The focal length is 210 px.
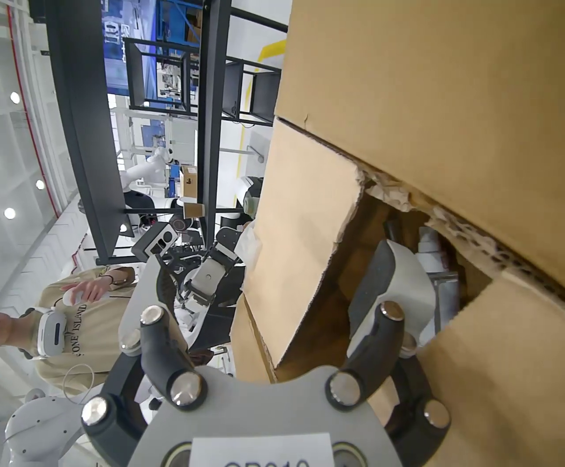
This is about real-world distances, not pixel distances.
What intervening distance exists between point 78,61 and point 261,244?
663 millimetres

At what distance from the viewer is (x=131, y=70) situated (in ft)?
3.422

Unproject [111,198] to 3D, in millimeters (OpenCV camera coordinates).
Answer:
(-531, -112, 690)

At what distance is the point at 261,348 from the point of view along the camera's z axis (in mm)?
224

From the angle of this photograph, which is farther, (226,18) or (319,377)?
(226,18)

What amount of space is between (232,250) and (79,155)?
0.491m

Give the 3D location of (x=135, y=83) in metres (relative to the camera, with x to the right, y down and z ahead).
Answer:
(-0.748, -0.812, 1.113)

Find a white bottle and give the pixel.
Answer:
(430, 247)

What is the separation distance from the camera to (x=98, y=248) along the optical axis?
628mm

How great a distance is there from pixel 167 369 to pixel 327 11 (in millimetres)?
171

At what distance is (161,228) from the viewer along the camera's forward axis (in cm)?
32.7

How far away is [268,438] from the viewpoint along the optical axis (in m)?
0.051

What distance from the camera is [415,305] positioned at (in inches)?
2.92

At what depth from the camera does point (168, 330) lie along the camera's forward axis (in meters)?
0.075

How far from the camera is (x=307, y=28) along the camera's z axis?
119 millimetres

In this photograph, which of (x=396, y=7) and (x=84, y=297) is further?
(x=84, y=297)

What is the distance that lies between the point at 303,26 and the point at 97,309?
36.60 inches

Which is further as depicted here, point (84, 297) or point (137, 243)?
point (84, 297)
